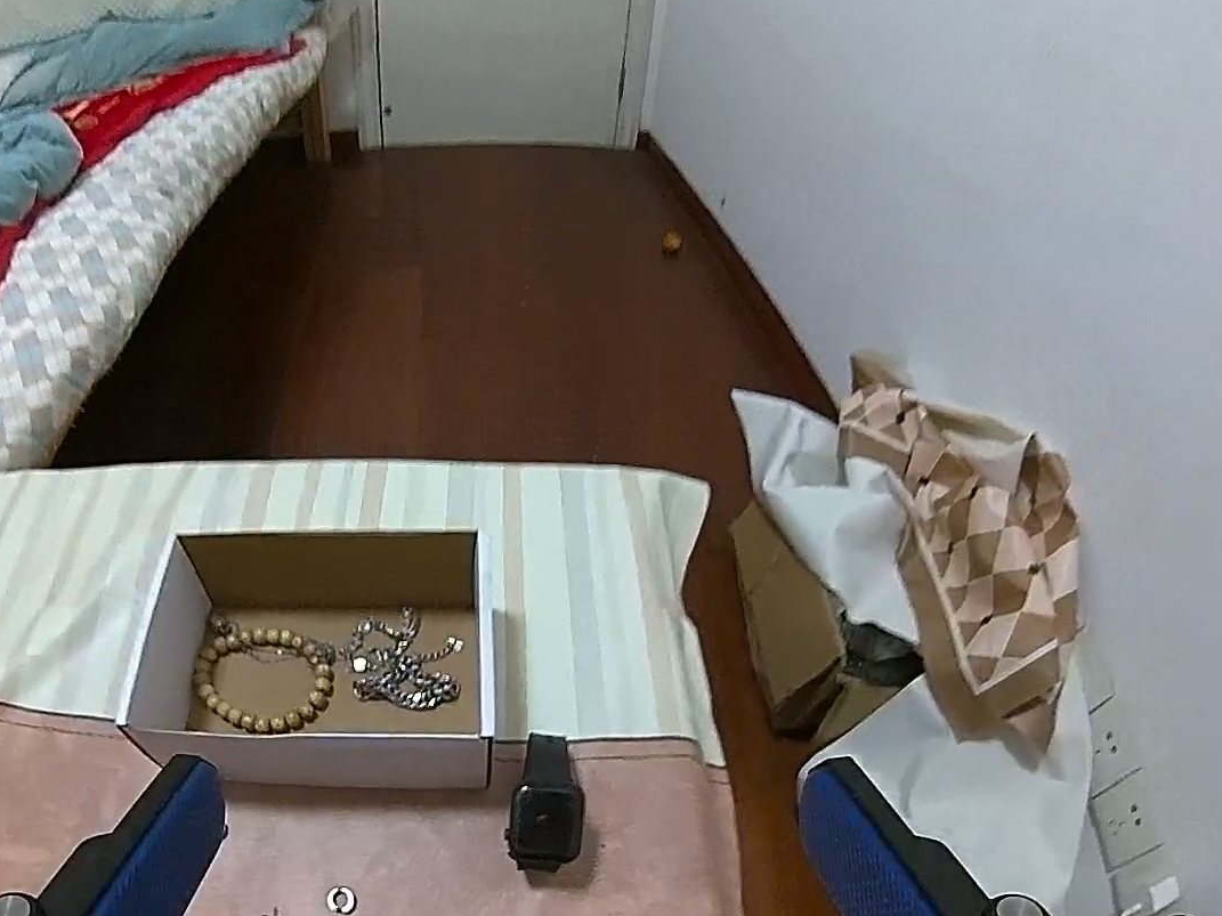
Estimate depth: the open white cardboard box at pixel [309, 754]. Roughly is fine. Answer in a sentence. Along the camera's viewing axis, the open white cardboard box at pixel [309, 754] is 31 centimetres out.
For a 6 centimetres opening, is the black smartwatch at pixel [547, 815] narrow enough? yes
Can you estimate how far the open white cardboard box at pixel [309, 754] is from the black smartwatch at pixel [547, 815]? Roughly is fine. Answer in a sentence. The segment joining the black smartwatch at pixel [547, 815] and the open white cardboard box at pixel [309, 754] has a length of 11 centimetres.
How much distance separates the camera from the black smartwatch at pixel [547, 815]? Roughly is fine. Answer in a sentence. The range from the camera to the black smartwatch at pixel [547, 815] is 30 centimetres.
